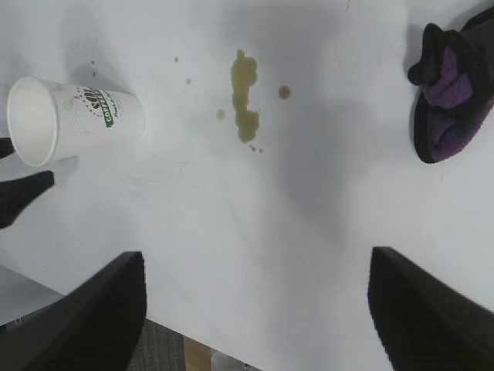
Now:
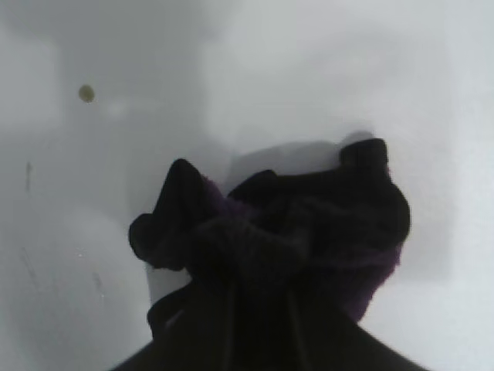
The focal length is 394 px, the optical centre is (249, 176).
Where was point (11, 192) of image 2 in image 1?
[337, 24]
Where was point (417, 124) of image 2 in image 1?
out of view
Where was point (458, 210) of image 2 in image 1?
out of view
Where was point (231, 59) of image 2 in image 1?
out of view
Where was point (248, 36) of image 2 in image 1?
out of view
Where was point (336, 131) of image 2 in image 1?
out of view
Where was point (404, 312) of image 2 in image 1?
out of view
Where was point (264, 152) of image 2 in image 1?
out of view
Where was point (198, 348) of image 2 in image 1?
on the gripper
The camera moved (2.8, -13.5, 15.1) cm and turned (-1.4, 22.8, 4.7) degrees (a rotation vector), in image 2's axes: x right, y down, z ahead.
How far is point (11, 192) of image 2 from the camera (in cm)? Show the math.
In image 1: (337, 24)
Lens distortion: small
Without the rotation = (337, 24) rotated by (1.4, -22.8, -4.7) degrees = (165, 13)
Parallax in y = 13 - 192 = -179 px
Pixels from centre = 13 - 176 = -163 px
Depth = (focal length * move down - pixels from centre * move ahead) / parallax = (394 * (-13.5) - (-163) * 15.1) / (-179) = (-5319 - (-2461.3)) / (-179) = -2857.7 / (-179) = 16.0 cm
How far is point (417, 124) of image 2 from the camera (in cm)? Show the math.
In image 1: out of view, so can't triangulate
Estimated depth: about 13.7 cm
